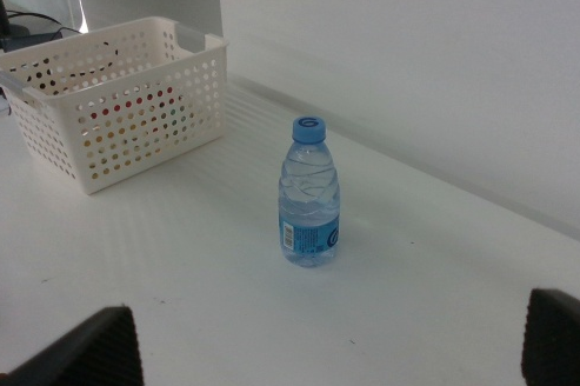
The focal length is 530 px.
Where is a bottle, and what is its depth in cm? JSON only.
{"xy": [308, 182], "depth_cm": 52.2}
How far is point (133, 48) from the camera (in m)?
0.84
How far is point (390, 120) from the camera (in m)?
0.82
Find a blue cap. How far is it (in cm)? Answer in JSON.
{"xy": [308, 126], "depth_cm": 51.3}
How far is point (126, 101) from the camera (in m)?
0.68
